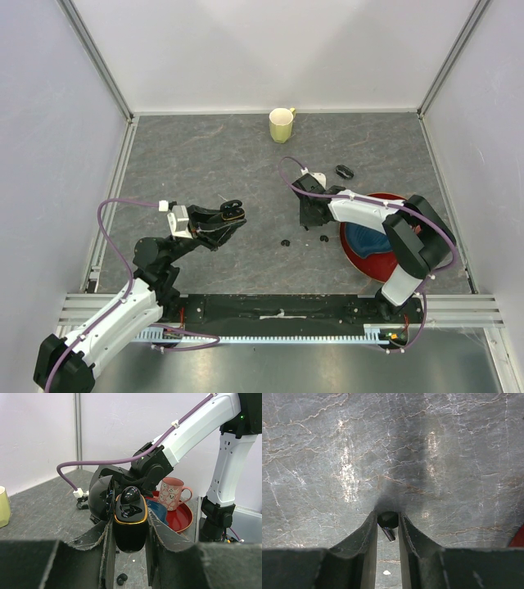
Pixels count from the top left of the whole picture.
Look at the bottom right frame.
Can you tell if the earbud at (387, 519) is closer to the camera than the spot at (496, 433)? nope
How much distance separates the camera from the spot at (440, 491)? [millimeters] 141 mm
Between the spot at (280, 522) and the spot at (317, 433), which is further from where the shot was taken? the spot at (280, 522)
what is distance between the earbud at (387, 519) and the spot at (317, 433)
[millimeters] 84 mm
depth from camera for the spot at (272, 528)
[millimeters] 166 mm
